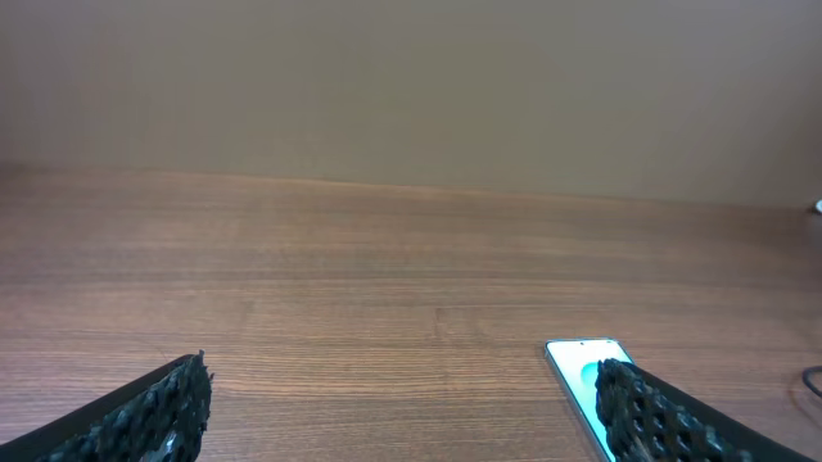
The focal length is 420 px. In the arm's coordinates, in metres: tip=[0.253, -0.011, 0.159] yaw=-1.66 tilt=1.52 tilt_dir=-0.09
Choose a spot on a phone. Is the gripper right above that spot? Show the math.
Phone: at (574, 354)
Going straight down, the gripper lands: below the image
Offset right in the image: about 0.152 m
Offset up in the image: about 0.186 m
Image right, in the arm's axes = (cos(yaw), sin(yaw)) = (cos(-1.66), sin(-1.66)) = (-0.089, -0.996)
Image up, in the arm's axes = (-sin(yaw), cos(yaw)) = (0.996, -0.089)
Move = offset right * image right + offset up * image up = 0.152 * (-0.089, -0.996) + 0.186 * (0.996, -0.089) = (0.172, -0.168) m
Target = tip + move = (0.253, -0.011) + (0.172, -0.168) = (0.425, -0.179) m
Distance to move = sqrt(0.172^2 + (-0.168)^2) = 0.240 m
Lined up (within 0.02 m)? 0.240 >= 0.02, so no
